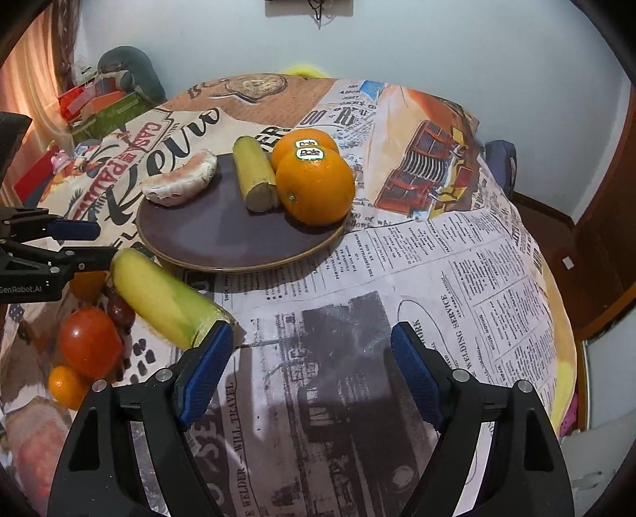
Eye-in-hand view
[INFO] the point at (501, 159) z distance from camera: 84.7 cm
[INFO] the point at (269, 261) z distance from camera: 16.0 cm
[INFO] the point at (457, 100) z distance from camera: 85.6 cm
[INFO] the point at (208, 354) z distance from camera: 8.3 cm
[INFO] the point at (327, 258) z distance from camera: 18.0 cm
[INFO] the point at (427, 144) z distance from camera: 27.9 cm
